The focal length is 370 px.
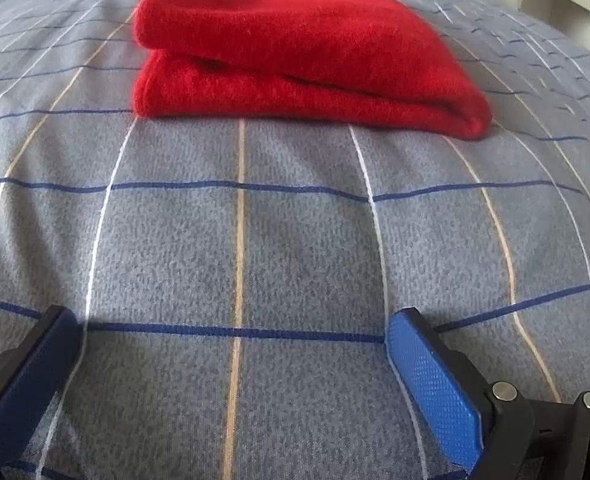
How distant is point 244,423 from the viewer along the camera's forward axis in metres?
0.077

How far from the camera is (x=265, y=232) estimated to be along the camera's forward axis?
0.114 meters

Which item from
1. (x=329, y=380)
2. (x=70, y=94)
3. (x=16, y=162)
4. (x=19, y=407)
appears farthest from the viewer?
(x=70, y=94)

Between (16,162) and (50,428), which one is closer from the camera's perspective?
(50,428)

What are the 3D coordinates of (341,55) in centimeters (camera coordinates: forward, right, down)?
(14.3, 2.2, -7.7)

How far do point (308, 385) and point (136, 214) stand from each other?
7.4cm

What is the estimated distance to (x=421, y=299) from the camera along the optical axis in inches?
4.13

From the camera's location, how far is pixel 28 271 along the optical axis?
89mm

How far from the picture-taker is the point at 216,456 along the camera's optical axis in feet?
0.234

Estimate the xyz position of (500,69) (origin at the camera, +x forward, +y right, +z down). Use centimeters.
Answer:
(25.7, 18.2, -13.7)

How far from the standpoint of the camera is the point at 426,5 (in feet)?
1.195

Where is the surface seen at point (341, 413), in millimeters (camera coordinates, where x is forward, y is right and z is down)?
(81, 12, 41)

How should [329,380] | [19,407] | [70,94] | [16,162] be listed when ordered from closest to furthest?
1. [19,407]
2. [329,380]
3. [16,162]
4. [70,94]

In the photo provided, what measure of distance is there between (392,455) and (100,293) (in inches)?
3.42

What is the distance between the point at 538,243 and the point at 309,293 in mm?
98

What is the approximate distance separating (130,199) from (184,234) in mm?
25

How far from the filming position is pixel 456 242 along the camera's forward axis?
4.79 inches

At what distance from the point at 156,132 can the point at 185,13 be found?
52mm

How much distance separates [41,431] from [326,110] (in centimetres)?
15.6

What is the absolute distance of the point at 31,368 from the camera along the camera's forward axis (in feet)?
0.211

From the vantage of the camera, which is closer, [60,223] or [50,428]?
[50,428]

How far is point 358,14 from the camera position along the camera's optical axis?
162 millimetres

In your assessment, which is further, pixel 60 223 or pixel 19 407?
pixel 60 223
